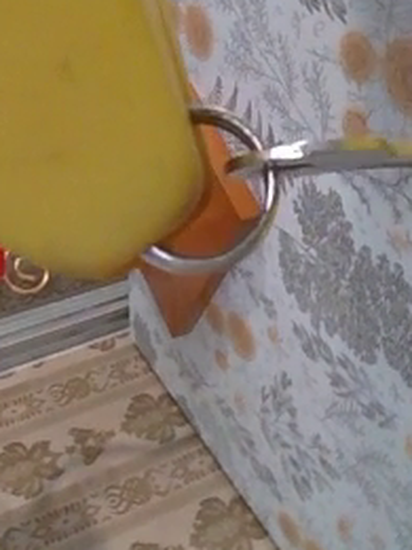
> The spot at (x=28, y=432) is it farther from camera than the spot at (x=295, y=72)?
yes
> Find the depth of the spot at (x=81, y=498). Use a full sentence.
The estimated depth of the spot at (x=81, y=498) from the camera is 0.766 metres.
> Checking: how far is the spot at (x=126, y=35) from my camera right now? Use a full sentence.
The camera's distance to the spot at (x=126, y=35) comes out to 0.060 metres.
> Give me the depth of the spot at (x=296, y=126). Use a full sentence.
By my estimate, the spot at (x=296, y=126) is 0.501 metres from the camera.
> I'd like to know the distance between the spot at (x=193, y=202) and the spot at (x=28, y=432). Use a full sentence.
The estimated distance from the spot at (x=28, y=432) to the spot at (x=193, y=202) is 0.787 metres.
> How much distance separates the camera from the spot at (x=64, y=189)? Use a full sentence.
Relative to the camera, the spot at (x=64, y=189) sits at a depth of 0.066 metres.
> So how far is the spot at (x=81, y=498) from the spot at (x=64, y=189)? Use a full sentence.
The straight-line distance between the spot at (x=81, y=498) and the spot at (x=64, y=189) is 0.737 metres.
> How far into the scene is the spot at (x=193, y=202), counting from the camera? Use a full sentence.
The estimated depth of the spot at (x=193, y=202) from the camera is 0.072 metres.
